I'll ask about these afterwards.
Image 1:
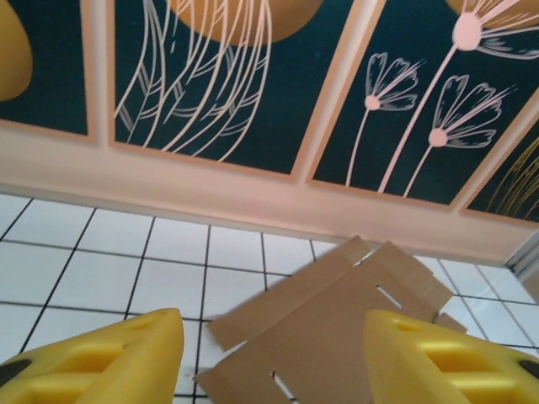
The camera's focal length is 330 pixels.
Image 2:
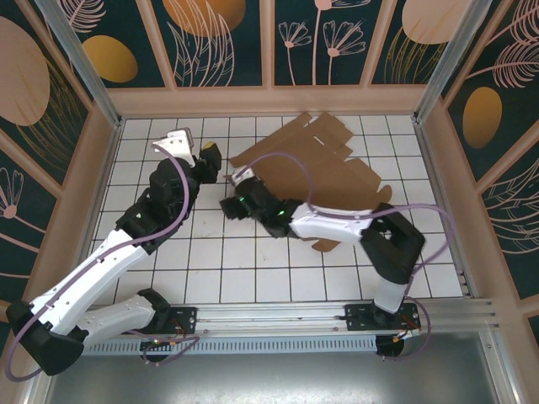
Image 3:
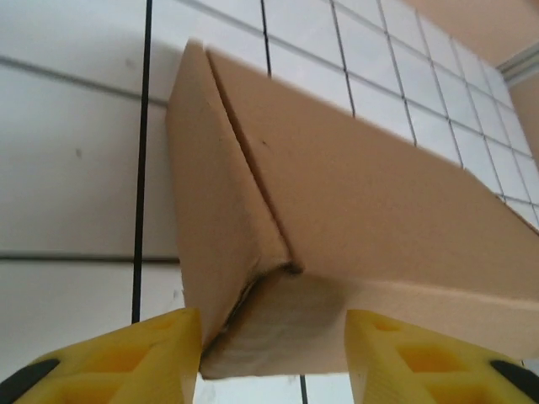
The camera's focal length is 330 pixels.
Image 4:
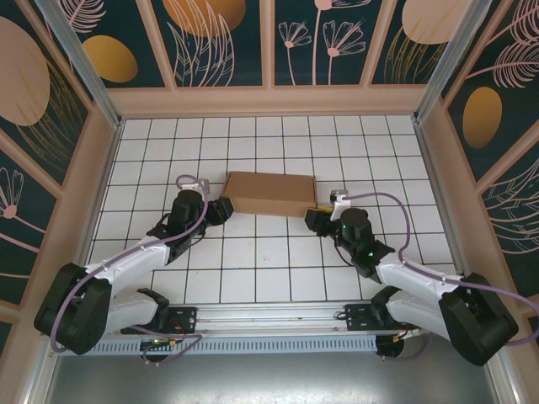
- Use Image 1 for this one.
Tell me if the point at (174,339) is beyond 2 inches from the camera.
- yes
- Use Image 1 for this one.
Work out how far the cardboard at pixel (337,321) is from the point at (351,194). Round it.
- It comes to 10 inches.
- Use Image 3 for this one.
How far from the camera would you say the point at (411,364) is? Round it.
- Around 3 inches.
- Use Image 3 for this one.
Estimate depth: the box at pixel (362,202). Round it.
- About 5 inches.
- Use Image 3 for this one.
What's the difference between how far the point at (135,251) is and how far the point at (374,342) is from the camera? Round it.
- That's about 4 inches.
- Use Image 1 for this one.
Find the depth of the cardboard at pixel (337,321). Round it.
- Close to 21 inches.
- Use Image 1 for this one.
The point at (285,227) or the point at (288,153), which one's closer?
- Closer: the point at (288,153)
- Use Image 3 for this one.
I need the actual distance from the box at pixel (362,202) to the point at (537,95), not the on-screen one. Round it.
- The distance is about 31 inches.
